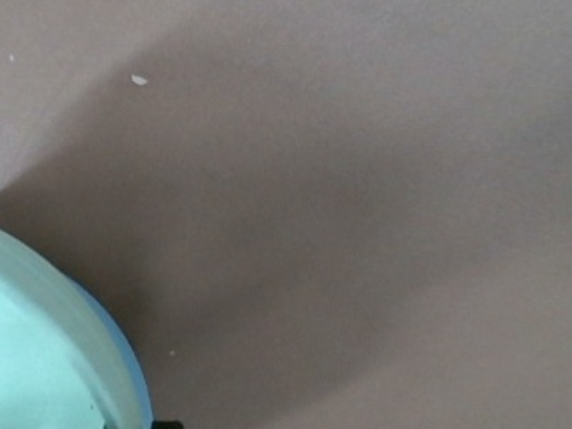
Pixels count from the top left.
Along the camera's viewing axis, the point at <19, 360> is 19 centimetres out.
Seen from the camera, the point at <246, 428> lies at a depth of 24 centimetres.
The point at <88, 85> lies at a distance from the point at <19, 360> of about 9 centimetres.
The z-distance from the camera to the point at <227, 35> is 21 centimetres.
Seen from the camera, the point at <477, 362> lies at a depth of 23 centimetres.
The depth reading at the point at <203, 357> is 23 centimetres.
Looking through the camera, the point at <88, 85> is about 21 centimetres away.
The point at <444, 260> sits 23 centimetres from the camera.
